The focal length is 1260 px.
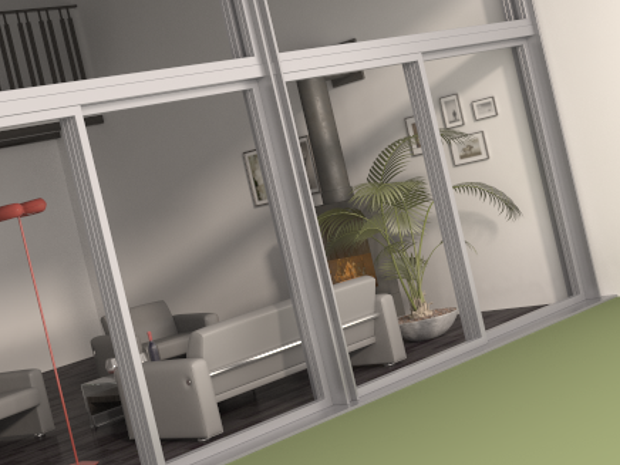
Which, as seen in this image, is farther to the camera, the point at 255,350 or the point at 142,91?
the point at 255,350

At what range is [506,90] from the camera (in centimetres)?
1093

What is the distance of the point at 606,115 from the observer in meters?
10.4

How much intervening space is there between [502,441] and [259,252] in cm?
694

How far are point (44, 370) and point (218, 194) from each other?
125 inches

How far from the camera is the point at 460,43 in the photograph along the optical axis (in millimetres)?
9802

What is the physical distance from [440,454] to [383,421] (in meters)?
1.13

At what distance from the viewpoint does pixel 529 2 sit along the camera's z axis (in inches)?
415

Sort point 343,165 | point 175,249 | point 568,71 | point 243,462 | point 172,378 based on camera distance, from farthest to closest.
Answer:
1. point 175,249
2. point 343,165
3. point 568,71
4. point 172,378
5. point 243,462

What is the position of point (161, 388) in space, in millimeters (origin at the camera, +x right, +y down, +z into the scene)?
(-981, 1036, 8284)

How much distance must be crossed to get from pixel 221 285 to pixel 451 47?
487cm

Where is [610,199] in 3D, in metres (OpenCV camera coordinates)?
(2.38, -0.26, 10.50)

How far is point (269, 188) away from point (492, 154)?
3.39 metres

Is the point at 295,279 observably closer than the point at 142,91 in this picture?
No

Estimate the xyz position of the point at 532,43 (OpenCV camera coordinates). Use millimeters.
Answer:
(1786, -1535, 10585)

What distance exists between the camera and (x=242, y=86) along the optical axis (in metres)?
8.18

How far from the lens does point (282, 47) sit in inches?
492

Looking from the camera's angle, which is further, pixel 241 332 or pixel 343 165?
pixel 343 165

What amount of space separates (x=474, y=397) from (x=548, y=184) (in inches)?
132

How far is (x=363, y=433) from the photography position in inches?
291

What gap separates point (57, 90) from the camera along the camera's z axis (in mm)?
6989

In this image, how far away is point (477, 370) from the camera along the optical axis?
864 centimetres

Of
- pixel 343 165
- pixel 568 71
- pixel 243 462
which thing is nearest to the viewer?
pixel 243 462
